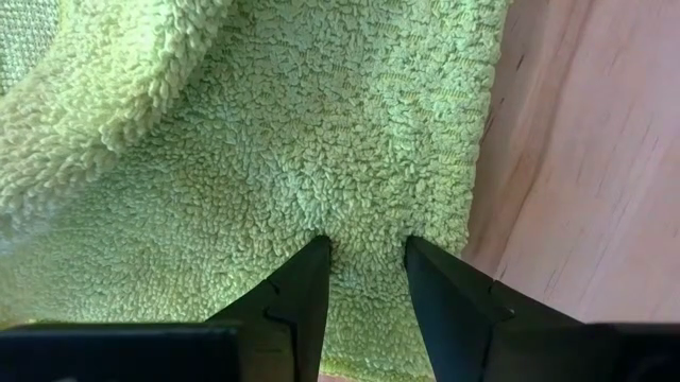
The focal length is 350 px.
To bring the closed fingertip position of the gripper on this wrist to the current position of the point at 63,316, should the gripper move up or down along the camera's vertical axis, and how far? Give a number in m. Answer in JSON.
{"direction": "down", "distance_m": 0.025}

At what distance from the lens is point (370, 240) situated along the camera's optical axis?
4.04 inches

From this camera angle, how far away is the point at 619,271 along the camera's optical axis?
9.9 cm

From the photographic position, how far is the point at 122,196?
110 mm

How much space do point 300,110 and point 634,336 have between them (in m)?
0.09

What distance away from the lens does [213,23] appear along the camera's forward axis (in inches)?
3.67

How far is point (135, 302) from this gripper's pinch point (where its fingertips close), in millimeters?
84

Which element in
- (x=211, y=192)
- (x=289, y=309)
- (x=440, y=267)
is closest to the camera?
(x=289, y=309)

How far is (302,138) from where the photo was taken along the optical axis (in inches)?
3.91

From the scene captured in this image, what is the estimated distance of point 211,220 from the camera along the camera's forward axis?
0.11m

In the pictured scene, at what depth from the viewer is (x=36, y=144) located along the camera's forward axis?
0.10 m

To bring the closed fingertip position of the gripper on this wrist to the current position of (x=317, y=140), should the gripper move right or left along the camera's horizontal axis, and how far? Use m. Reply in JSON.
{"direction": "left", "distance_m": 0.017}

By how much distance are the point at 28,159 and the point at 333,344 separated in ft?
0.34

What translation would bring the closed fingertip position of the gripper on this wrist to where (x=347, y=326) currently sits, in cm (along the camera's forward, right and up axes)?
(0.1, -0.8, -2.3)

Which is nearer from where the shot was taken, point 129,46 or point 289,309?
point 289,309

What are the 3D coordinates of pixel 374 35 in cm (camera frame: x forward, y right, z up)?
(9.2, 0.9, 4.3)

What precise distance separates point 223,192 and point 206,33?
4.5 cm

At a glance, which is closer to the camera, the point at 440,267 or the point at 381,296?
the point at 440,267

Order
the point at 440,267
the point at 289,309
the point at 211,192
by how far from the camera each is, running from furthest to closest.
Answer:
1. the point at 211,192
2. the point at 440,267
3. the point at 289,309

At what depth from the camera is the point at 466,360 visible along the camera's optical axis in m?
0.07

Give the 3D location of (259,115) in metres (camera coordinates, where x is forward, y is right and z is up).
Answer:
(0.100, -0.024, 0.023)

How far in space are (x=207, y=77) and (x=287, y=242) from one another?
0.178ft

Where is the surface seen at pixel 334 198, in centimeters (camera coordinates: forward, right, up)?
(10.1, -0.2, -0.1)

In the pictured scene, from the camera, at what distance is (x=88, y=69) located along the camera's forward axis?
0.10 metres

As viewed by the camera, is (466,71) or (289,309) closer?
(289,309)

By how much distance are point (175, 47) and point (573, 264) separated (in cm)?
12.7
